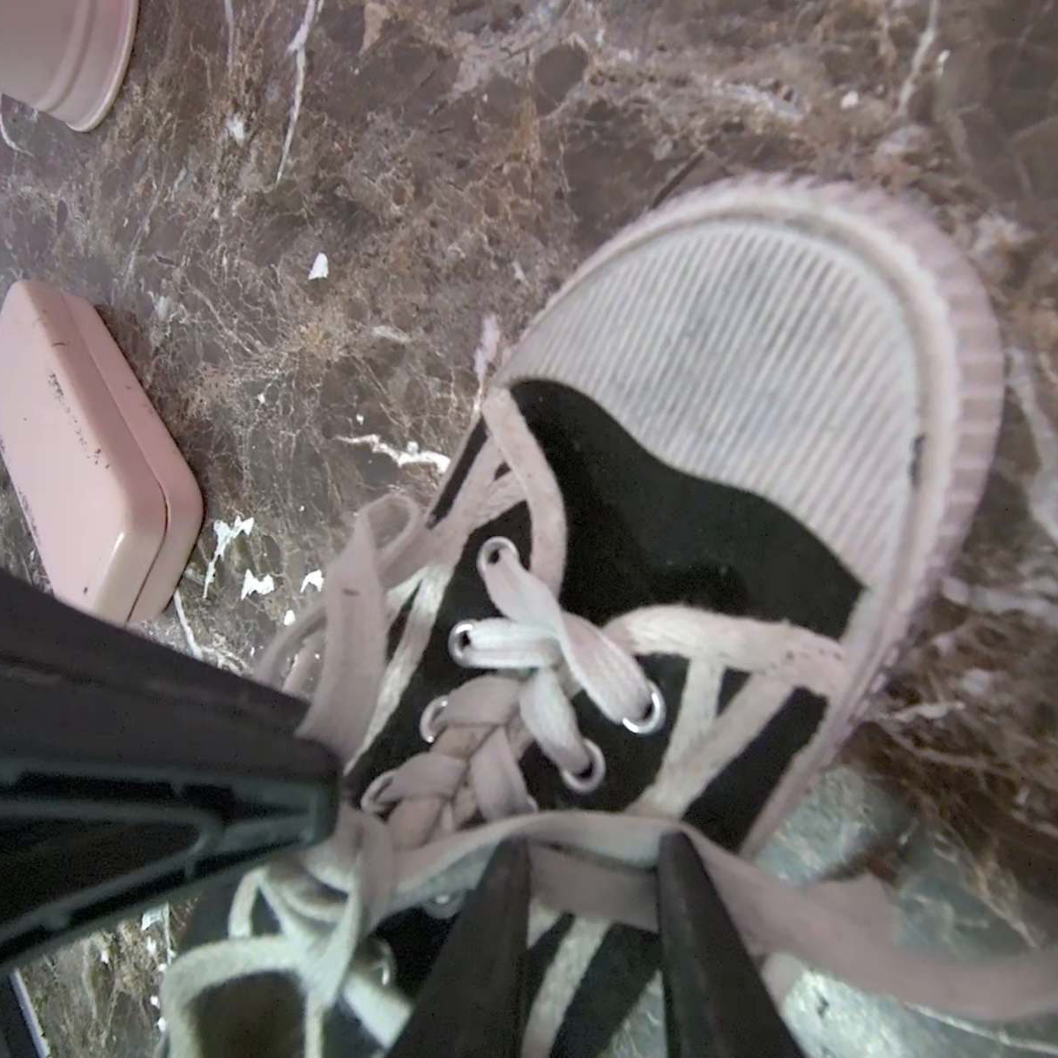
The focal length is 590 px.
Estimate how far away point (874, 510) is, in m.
0.08
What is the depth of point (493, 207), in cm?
16.7
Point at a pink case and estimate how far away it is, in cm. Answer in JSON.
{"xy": [99, 472], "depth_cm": 22.6}
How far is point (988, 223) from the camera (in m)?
0.11
